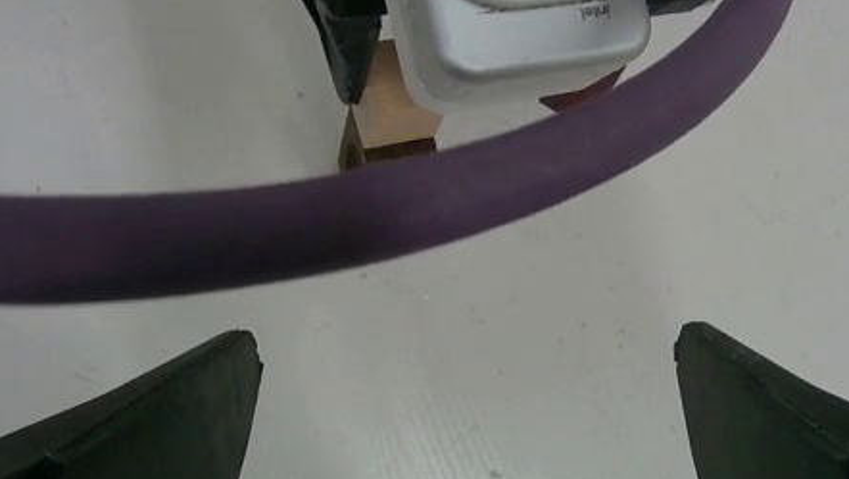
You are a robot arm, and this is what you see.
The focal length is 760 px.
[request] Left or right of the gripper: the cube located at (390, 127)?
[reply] My answer: left.
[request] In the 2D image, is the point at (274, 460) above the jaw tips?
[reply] No.
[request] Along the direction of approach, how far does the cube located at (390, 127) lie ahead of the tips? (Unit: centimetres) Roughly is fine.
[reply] About 14 centimetres, forward only.
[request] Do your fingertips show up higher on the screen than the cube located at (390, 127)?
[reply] No.
